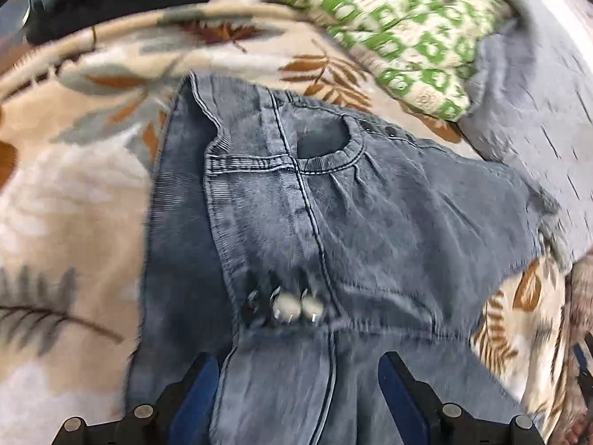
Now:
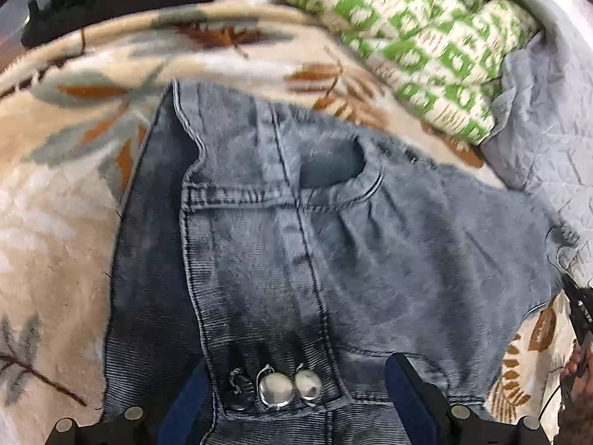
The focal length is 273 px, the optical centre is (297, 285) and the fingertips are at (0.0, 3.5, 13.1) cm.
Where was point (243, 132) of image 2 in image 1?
[249, 114]
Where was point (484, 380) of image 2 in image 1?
[467, 321]
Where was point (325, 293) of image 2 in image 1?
[322, 236]
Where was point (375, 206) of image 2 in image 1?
[359, 171]
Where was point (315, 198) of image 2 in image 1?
[310, 164]
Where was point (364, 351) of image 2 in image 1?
[357, 285]
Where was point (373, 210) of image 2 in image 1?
[358, 174]
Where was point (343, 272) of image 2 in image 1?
[335, 221]
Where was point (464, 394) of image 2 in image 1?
[449, 331]
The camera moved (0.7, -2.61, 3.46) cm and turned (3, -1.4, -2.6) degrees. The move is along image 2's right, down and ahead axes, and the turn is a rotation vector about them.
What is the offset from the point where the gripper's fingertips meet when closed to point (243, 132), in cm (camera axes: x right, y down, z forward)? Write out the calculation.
Same point in image 1: (249, 114)
Lens distortion: large, but it has little effect on this depth
Corrected for the turn = (249, 114) rotated by (-3, 1.4, 2.6) degrees = (264, 132)
Disparity in x = 264 − 243 = 21 px
Pixels from centre = 264 − 297 = -33 px
Depth = (focal length × move right − pixels from centre × move ahead) / disparity = (273 × 0.7 − (-33) × 3.46) / 21 = (191.1 − (-114.18)) / 21 = 305.28 / 21 = 14.5 cm
Right of the camera ≈ -3.3 cm
Down from the camera ≈ -9.3 cm
From the fingertips = (right, down, depth) − fingertips = (-3.3, -9.3, 14.5) − (0.0, 3.5, 13.1) = (-3.3, -12.8, 1.4) cm
Would the fingertips close on that exact spot? no
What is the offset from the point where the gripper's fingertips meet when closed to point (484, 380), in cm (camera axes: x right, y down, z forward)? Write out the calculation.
Same point in image 1: (467, 321)
Lens distortion: too large to triangulate
Depth by eye ≈ 18.0 cm
Right of the camera ≈ 15.7 cm
Down from the camera ≈ 8.0 cm
From the fingertips = (right, down, depth) − fingertips = (15.7, 8.0, 18.0) − (0.0, 3.5, 13.1) = (15.7, 4.5, 4.9) cm
Would the fingertips close on that exact spot? no
